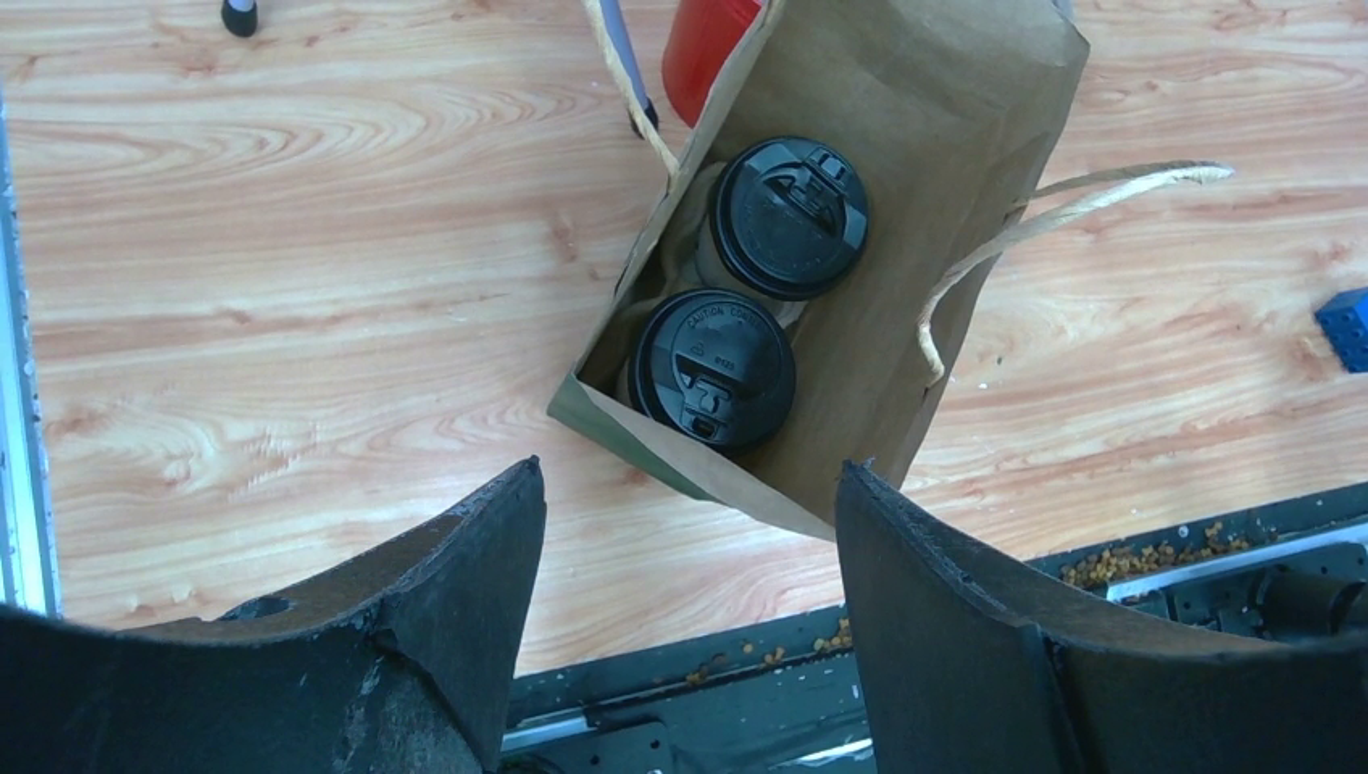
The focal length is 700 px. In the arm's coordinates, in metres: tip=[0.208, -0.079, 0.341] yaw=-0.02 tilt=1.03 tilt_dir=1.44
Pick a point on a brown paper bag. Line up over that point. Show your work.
Brown paper bag: at (928, 84)
Going straight down, the gripper lands at: (601, 480)
Error right in the picture ≈ 0.130 m
Error up in the picture ≈ 0.181 m
Picture right, in the arm's axes = (cos(yaw), sin(yaw)) = (cos(-0.02), sin(-0.02)) = (1.000, -0.020)
Picture up, in the arm's axes = (-sin(yaw), cos(yaw)) = (0.020, 1.000)
Move = error right * picture right + error up * picture up = 0.130 * (1.000, -0.020) + 0.181 * (0.020, 1.000) = (0.134, 0.178) m
Goal = tip + move = (0.208, -0.079) + (0.134, 0.178) = (0.342, 0.099) m
Distance to move = sqrt(0.134^2 + 0.178^2) = 0.223 m
Lined up before the move (within 0.02 m)? 0.223 >= 0.02, so no
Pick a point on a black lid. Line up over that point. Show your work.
Black lid: at (791, 205)
Going straight down, the gripper lands at: (601, 480)
Error right in the picture ≈ 0.090 m
Error up in the picture ≈ 0.149 m
Picture right, in the arm's axes = (cos(yaw), sin(yaw)) = (cos(-0.02), sin(-0.02)) = (1.000, -0.020)
Picture up, in the arm's axes = (-sin(yaw), cos(yaw)) = (0.020, 1.000)
Move = error right * picture right + error up * picture up = 0.090 * (1.000, -0.020) + 0.149 * (0.020, 1.000) = (0.093, 0.147) m
Goal = tip + move = (0.208, -0.079) + (0.093, 0.147) = (0.301, 0.068) m
Distance to move = sqrt(0.093^2 + 0.147^2) = 0.174 m
Lined up before the move (within 0.02 m)? 0.174 >= 0.02, so no
